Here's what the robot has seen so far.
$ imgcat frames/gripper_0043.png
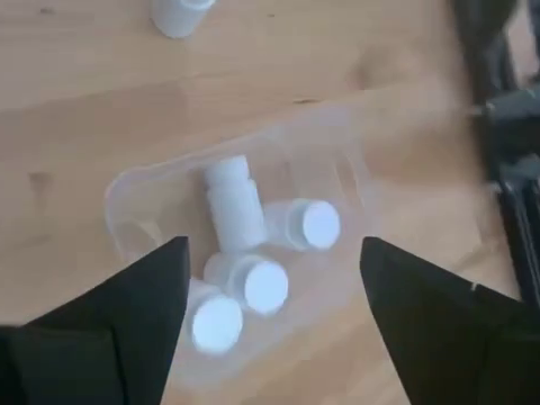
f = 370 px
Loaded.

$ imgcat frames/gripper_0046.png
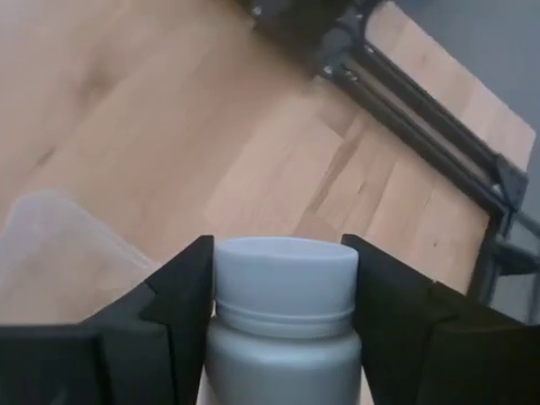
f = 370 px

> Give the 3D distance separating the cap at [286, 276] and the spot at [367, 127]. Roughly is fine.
431 mm
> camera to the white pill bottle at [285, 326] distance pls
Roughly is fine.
80 mm
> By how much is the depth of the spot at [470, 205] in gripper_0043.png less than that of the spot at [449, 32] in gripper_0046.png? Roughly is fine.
1625 mm
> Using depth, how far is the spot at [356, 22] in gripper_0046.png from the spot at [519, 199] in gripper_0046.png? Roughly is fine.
332 mm
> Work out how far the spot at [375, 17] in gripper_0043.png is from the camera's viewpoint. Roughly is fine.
445 mm
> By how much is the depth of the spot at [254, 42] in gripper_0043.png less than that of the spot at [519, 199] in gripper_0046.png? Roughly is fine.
177 mm
